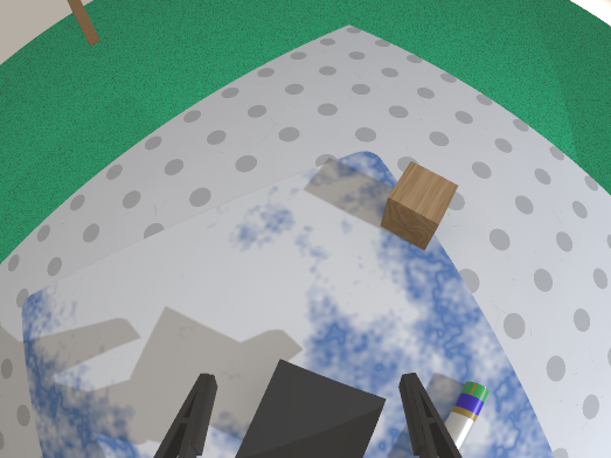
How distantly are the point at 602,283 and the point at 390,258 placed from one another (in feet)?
0.54

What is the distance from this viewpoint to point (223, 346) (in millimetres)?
173

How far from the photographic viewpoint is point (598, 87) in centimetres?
147.5

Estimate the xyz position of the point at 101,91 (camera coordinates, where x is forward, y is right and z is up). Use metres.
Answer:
(1.607, -1.182, 0.817)

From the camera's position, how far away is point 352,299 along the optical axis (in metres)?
0.18

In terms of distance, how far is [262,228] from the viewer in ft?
0.68

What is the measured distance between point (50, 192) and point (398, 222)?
1637 mm

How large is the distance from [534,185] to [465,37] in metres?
1.99

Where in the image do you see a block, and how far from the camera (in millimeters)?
[311,430], 111 millimeters

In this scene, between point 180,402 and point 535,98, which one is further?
point 535,98

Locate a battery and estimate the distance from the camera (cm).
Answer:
[465,414], 13.4 cm

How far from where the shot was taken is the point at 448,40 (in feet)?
5.36

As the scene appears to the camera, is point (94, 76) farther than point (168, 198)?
Yes

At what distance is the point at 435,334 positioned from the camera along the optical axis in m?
0.17

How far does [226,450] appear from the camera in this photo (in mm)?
144

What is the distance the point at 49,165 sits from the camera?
1345mm

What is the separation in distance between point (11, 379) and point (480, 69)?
1.99 meters

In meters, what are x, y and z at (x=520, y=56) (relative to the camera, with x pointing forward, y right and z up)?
(1.576, 1.299, 1.061)

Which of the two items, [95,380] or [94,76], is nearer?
[95,380]
